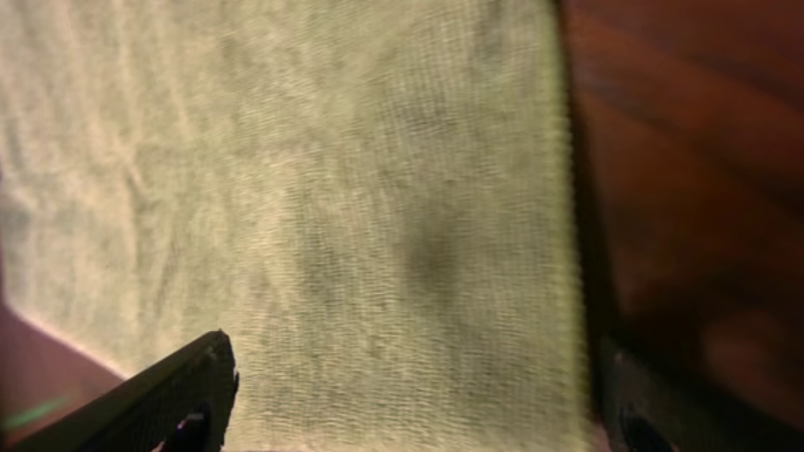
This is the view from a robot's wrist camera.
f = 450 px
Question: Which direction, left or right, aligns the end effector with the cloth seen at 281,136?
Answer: From what I can see, left.

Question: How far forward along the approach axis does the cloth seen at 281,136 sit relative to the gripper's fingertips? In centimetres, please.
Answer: About 6.7 centimetres along the axis.

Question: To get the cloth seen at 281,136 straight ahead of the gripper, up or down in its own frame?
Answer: Move up.

